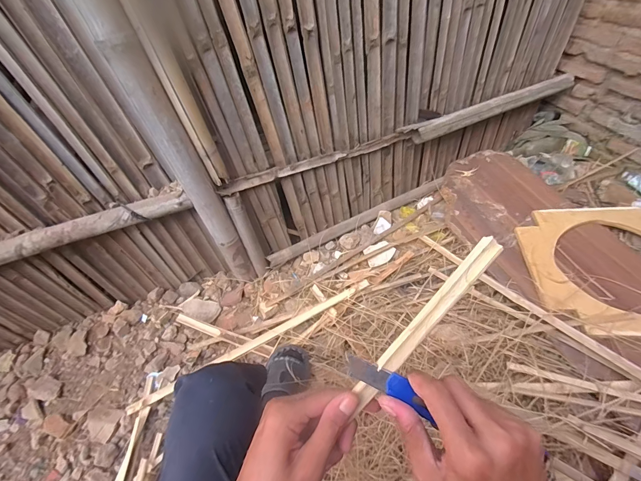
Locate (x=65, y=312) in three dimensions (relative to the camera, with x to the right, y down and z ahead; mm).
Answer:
(-808, 229, 1011)

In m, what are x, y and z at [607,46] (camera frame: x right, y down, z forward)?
(1.030, -0.696, 1.144)

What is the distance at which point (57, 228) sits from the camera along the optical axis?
2.627 feet

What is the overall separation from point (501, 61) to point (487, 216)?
0.528 m

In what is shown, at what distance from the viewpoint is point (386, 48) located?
0.885 m

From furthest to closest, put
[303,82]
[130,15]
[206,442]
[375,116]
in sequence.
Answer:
1. [375,116]
2. [303,82]
3. [130,15]
4. [206,442]

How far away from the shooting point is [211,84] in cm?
75.7

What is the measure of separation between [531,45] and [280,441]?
4.585 feet

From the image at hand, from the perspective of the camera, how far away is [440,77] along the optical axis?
1.023m

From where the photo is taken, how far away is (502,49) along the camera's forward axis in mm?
1050

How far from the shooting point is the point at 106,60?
0.610 meters

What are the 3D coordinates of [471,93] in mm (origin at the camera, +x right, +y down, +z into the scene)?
(532, -518, 1120)

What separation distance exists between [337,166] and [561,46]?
37.40 inches

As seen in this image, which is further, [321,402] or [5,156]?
[5,156]

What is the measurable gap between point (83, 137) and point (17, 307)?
59.3 cm

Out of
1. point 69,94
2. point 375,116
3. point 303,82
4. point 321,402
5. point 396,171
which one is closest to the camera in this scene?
point 321,402

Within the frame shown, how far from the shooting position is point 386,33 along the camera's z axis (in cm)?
85.6

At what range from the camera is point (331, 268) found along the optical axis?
1.105 m

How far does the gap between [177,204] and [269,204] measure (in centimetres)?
28.0

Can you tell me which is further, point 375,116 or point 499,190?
point 499,190

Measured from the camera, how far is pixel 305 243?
3.764ft

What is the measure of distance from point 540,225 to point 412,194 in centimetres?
45.3
